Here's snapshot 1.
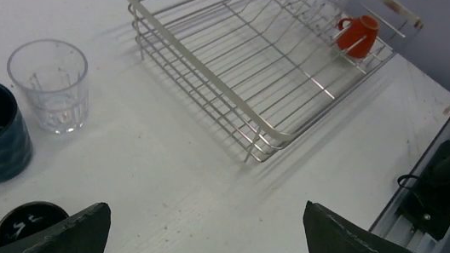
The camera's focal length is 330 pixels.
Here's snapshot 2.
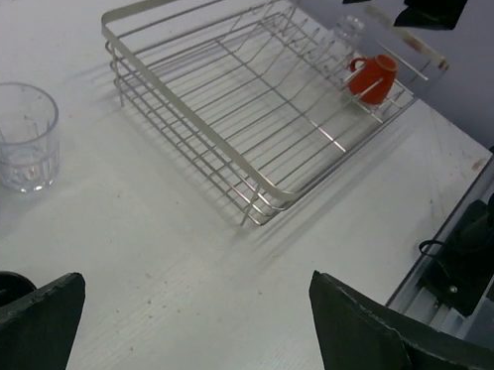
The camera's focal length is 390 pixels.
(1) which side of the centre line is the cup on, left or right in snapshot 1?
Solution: Right
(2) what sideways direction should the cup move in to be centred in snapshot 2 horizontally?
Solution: Left
